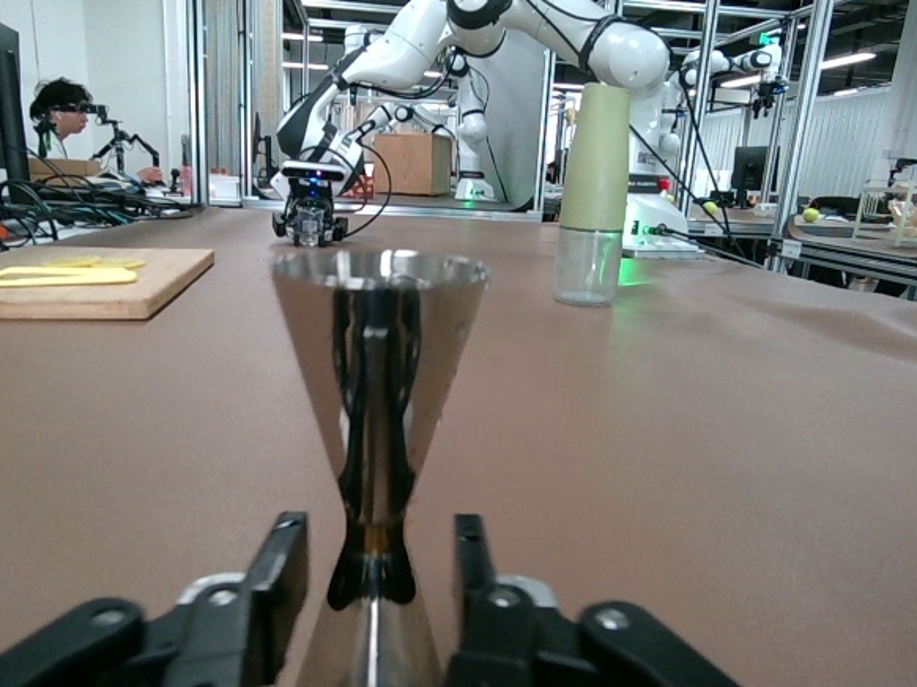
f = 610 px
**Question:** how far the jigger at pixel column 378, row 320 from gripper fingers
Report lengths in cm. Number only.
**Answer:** 8.2

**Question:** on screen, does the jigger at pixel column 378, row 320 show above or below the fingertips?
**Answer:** above

